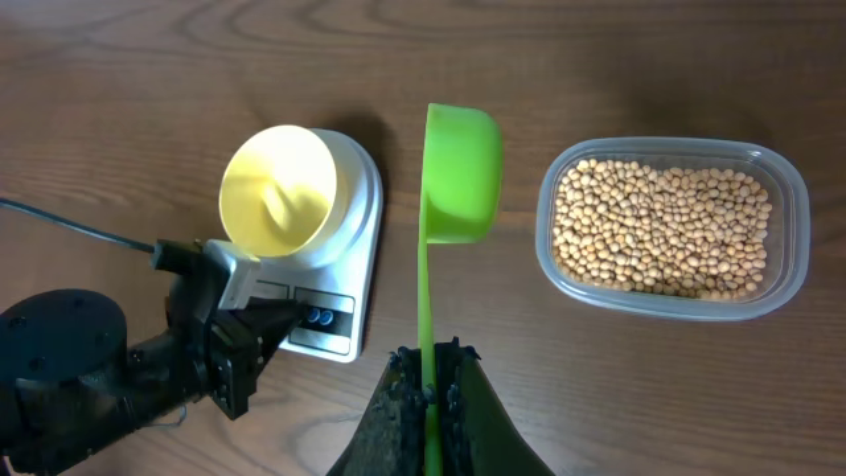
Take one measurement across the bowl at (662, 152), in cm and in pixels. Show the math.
Real size ≈ 12.1 cm
Edges: (667, 317), (678, 137)
Size in pixels = √((678 - 667)² + (317 - 137)²) = 180 px
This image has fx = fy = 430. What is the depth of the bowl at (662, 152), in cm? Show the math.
Depth = focal length · real size / size in pixels = 430 · 12.1 / 180 = 28.9 cm
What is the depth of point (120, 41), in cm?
60.9
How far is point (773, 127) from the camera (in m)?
0.339
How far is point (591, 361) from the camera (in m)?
0.348
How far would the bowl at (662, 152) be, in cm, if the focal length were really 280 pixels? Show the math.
Depth = focal length · real size / size in pixels = 280 · 12.1 / 180 = 18.8 cm
